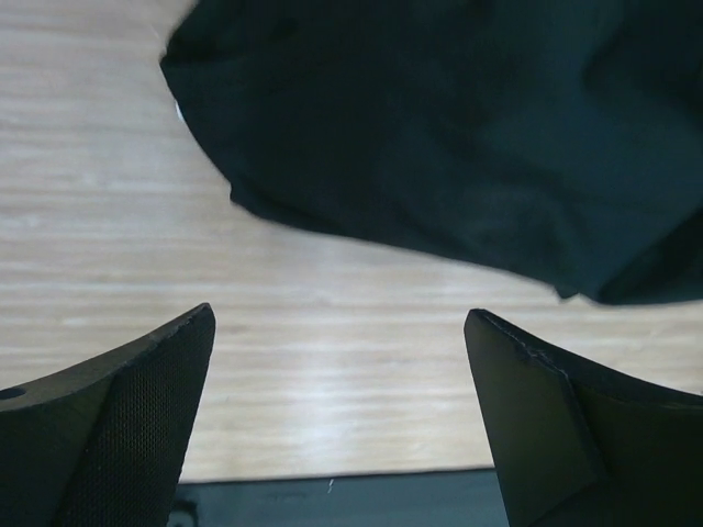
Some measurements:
**Tell me the gap between the fingertips and the black fabric at <521, 137>. Give it in centimetres. Roughly is fine.**
9 centimetres.

